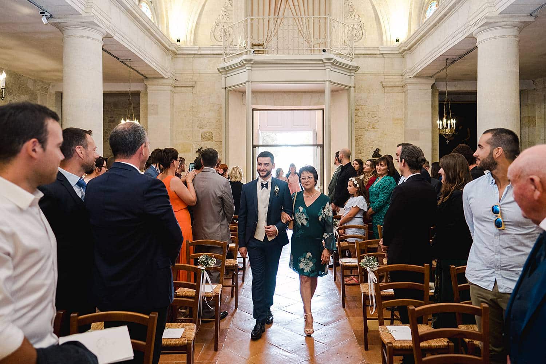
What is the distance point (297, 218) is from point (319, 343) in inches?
47.2

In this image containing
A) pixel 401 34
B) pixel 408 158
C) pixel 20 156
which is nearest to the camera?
pixel 20 156

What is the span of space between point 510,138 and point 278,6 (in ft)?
33.5

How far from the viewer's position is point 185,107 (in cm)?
1199

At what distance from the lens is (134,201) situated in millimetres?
2268

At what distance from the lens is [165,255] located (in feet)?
7.85

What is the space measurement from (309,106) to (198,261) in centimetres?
833

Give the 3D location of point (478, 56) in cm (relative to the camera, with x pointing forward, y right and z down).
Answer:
(747, 365, -222)

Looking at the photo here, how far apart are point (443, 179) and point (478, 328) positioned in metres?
1.47

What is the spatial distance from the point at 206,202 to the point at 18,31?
6.28 m

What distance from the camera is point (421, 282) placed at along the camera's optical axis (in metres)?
3.69

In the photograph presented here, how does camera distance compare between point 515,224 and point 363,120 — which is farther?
point 363,120

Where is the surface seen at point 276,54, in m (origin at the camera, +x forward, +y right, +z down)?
(11.30, 0.08, -3.42)

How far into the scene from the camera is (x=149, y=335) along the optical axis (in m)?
2.10

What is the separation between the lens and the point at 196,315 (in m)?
3.20

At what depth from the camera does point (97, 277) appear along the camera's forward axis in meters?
2.34

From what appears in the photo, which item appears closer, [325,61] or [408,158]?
[408,158]

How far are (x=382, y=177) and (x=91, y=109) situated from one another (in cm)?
492

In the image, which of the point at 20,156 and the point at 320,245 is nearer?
the point at 20,156

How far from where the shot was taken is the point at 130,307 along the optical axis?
7.63 ft

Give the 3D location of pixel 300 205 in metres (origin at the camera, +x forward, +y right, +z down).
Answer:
(4.19, 0.27, 0.23)

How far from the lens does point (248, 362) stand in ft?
11.7

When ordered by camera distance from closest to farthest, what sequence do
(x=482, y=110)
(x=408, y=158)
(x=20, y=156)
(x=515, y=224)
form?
(x=20, y=156) < (x=515, y=224) < (x=408, y=158) < (x=482, y=110)
